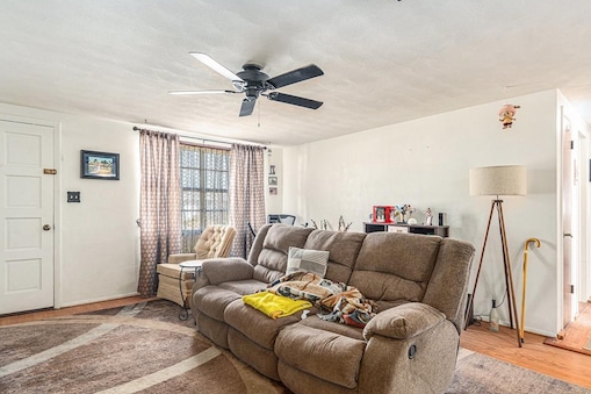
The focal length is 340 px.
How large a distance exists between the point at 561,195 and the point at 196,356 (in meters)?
3.72

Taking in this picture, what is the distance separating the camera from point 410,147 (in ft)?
14.8

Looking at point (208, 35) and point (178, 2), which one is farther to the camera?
point (208, 35)

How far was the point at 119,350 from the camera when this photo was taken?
9.64ft

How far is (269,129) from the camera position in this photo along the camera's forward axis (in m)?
5.12

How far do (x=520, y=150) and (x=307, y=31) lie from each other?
103 inches

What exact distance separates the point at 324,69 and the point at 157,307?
3.35m

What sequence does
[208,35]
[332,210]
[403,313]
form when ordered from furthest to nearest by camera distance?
[332,210] → [208,35] → [403,313]

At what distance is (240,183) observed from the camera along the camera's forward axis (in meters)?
5.82

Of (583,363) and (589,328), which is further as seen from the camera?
(589,328)

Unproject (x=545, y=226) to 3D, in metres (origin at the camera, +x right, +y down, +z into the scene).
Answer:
(2.45, 0.29, 3.32)

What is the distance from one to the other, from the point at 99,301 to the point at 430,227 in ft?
13.9

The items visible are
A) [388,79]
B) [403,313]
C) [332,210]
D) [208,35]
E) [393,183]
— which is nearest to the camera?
[403,313]

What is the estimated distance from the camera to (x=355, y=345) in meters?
1.83

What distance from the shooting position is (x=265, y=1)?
1966 millimetres

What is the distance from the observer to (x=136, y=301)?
14.6ft

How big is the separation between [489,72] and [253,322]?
2759mm

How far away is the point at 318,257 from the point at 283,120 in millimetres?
2222

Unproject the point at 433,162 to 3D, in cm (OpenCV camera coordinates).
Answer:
(170, -42, 424)

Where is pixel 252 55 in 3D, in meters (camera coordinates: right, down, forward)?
(-0.32, -1.05, 2.63)

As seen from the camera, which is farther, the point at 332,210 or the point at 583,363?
the point at 332,210

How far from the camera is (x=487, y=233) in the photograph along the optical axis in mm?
3445

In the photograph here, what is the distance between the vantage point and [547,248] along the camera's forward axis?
3297mm
